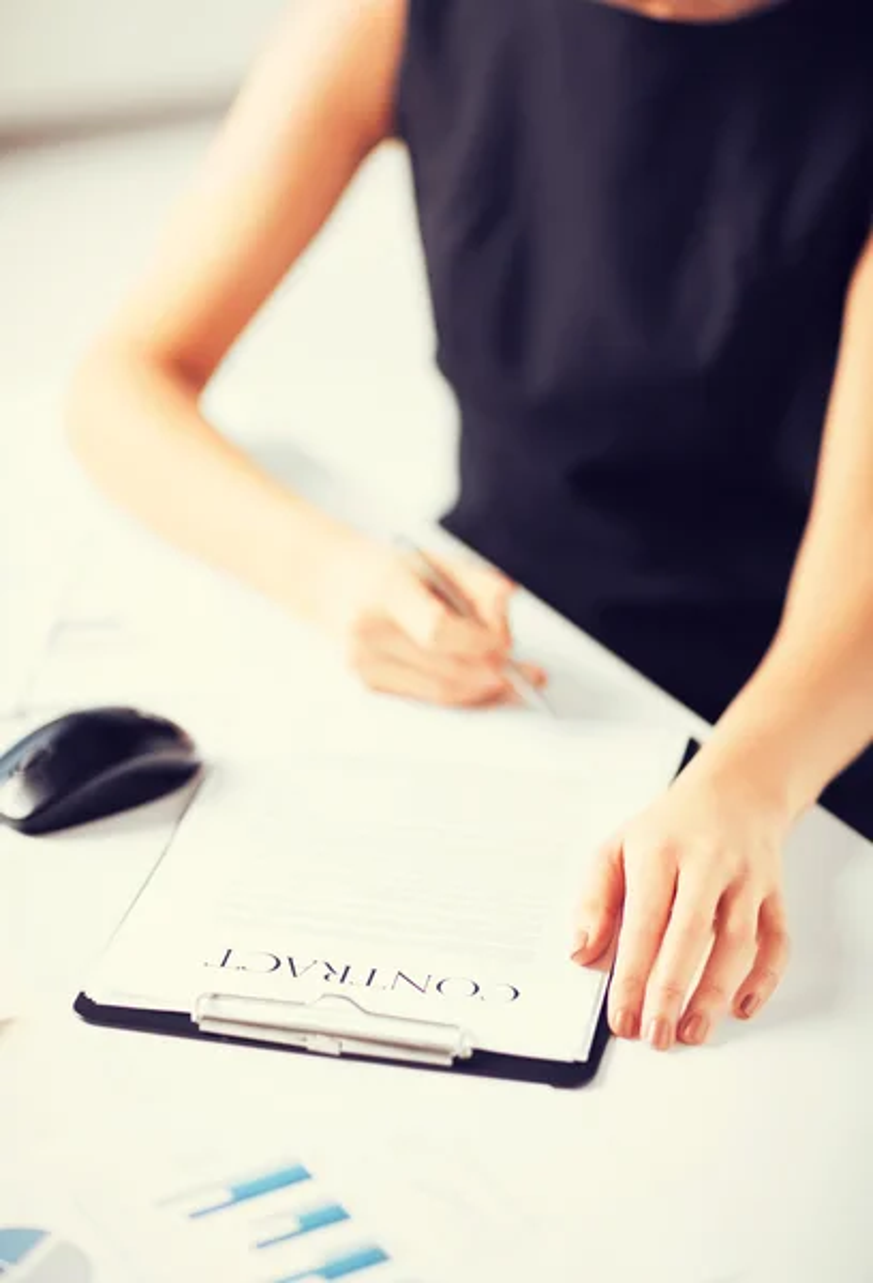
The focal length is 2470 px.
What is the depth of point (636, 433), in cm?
145.0
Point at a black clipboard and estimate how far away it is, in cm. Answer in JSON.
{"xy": [458, 1065], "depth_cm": 103.9}
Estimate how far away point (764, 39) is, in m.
1.350
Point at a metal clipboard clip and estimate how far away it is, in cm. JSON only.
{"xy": [332, 1029], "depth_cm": 104.4}
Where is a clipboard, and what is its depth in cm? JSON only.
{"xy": [351, 1027], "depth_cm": 104.4}
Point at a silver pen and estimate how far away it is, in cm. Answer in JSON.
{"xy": [469, 614], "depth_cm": 130.4}
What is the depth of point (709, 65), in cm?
136.5
